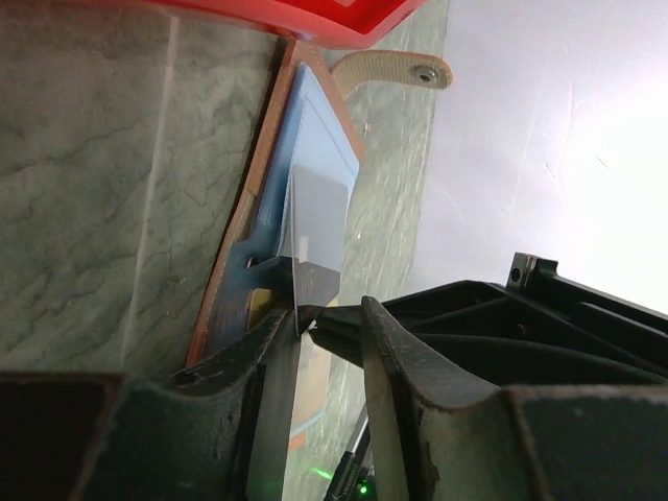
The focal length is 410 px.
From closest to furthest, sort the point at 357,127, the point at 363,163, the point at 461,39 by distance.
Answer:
the point at 357,127 < the point at 363,163 < the point at 461,39

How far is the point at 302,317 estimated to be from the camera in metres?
0.15

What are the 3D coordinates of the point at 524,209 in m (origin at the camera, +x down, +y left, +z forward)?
(-0.055, -0.238, 0.506)

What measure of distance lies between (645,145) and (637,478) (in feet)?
1.74

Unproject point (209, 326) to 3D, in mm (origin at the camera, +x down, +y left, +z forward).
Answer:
(22, 37, 122)

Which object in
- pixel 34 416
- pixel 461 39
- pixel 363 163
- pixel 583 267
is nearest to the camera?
pixel 34 416

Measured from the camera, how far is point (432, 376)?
0.07m

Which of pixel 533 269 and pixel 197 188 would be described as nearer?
pixel 197 188

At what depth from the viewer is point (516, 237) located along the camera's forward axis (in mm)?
524

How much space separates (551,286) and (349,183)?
0.338 ft

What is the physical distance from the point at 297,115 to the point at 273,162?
0.060ft

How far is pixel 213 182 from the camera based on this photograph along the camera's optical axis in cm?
11.4

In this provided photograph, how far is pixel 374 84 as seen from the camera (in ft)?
0.76

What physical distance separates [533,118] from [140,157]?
1.574ft

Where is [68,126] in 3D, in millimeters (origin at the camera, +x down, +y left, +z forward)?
(-22, 47, 72)

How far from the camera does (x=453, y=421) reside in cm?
4.2

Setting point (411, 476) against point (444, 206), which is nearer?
point (411, 476)

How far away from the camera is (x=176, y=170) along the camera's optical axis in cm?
10.0

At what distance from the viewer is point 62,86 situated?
2.74 inches

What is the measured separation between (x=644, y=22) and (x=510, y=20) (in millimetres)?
122

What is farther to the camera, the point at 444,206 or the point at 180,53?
the point at 444,206

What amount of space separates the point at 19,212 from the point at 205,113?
0.168 feet

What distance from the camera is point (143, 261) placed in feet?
0.31
